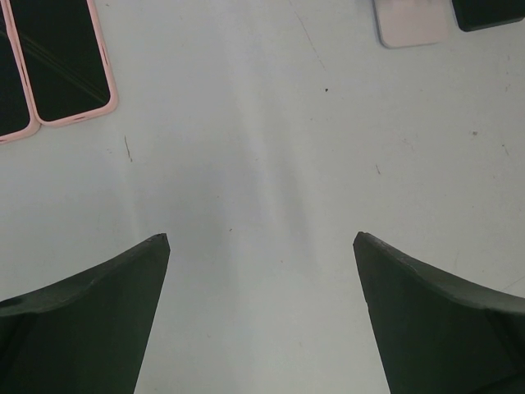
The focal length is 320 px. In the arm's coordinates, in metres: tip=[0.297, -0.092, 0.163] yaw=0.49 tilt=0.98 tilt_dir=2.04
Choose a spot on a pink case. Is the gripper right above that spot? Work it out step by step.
Pink case: at (110, 107)
Spot straight below the gripper: (261, 233)
Error right in the picture ≈ -0.138 m
Error up in the picture ≈ 0.119 m
Picture right, in the arm's axes = (cos(yaw), sin(yaw)) = (cos(0.49), sin(0.49)) = (0.882, 0.471)
Picture up, in the arm's axes = (-sin(yaw), cos(yaw)) = (-0.471, 0.882)
Move = error right × picture right + error up × picture up = -0.138 × (0.882, 0.471) + 0.119 × (-0.471, 0.882) = (-0.178, 0.040) m
New position = tip + move = (0.297, -0.092) + (-0.178, 0.040) = (0.119, -0.052) m
Distance to move = √((-0.178)² + 0.040²) = 0.182 m
Lined up (within 0.02 m)? 0.182 ≥ 0.02, so no
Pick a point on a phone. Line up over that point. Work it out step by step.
Phone: at (59, 33)
Spot straight below the gripper: (261, 233)
Error right in the picture ≈ -0.186 m
Error up in the picture ≈ 0.189 m
Picture right, in the arm's axes = (cos(yaw), sin(yaw)) = (cos(0.49), sin(0.49)) = (0.882, 0.471)
Picture up, in the arm's axes = (-sin(yaw), cos(yaw)) = (-0.471, 0.882)
Move = error right × picture right + error up × picture up = -0.186 × (0.882, 0.471) + 0.189 × (-0.471, 0.882) = (-0.253, 0.079) m
New position = tip + move = (0.297, -0.092) + (-0.253, 0.079) = (0.044, -0.013) m
Distance to move = √((-0.253)² + 0.079²) = 0.265 m
Lined up already (within 0.02 m)? 0.265 ≥ 0.02, so no
